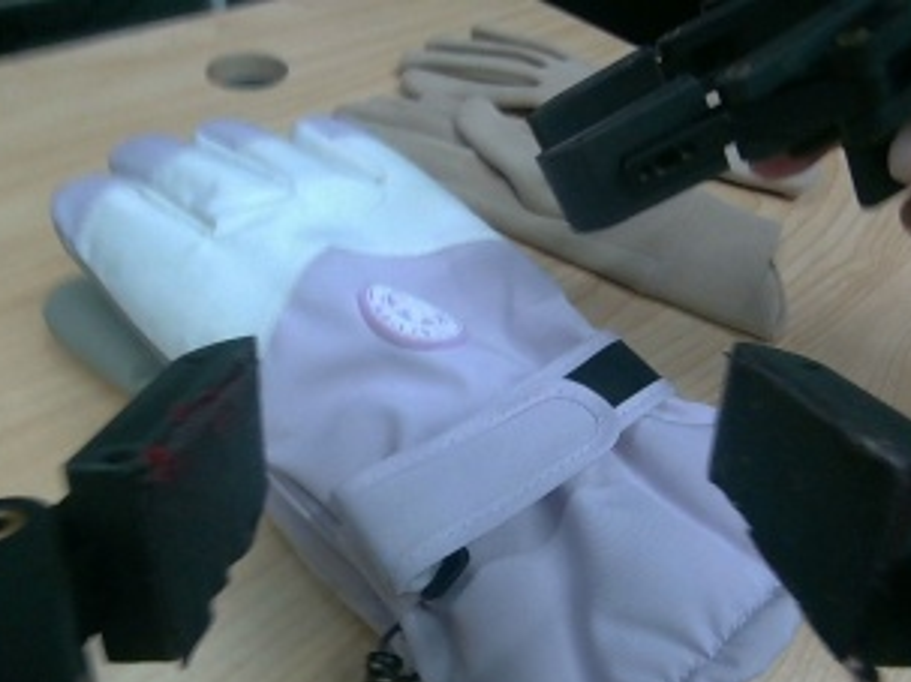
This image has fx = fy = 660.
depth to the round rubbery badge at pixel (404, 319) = 17 cm
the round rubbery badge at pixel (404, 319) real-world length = 3 cm
